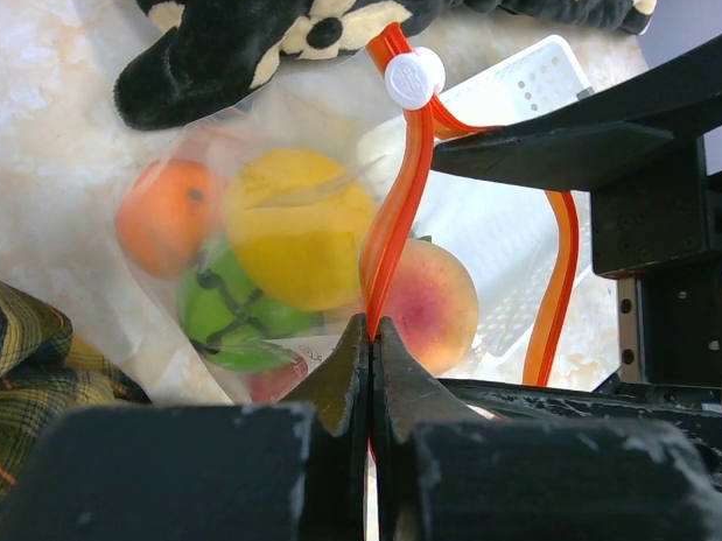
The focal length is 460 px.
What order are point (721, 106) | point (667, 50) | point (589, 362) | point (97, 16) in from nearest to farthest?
point (721, 106) → point (97, 16) → point (589, 362) → point (667, 50)

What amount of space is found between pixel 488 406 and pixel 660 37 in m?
0.787

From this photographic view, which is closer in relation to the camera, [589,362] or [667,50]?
[589,362]

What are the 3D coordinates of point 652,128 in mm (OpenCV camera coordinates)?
(94, -46, 143)

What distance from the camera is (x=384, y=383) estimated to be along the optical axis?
0.090 metres

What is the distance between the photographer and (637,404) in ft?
0.421

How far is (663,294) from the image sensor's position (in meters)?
0.172

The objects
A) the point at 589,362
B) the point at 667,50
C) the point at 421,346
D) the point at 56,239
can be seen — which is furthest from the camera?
the point at 667,50

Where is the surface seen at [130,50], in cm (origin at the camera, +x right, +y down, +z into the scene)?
(-18.1, -17.2, 35.7)

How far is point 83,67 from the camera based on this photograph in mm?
341

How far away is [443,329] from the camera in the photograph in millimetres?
218

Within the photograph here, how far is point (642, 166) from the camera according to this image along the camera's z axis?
16.9 centimetres

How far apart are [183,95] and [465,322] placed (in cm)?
24.6

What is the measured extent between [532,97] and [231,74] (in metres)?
0.353

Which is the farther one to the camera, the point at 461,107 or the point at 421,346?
the point at 461,107

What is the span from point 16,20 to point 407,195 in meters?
0.357

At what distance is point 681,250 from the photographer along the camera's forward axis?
15.3 centimetres

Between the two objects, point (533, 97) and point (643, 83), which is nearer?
point (643, 83)

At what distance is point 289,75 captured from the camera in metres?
0.413

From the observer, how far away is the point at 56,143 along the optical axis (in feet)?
1.069

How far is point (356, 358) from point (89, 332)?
28.4 cm

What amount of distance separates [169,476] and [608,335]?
1.978 feet

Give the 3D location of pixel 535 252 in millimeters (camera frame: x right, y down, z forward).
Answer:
(196, -20, 505)
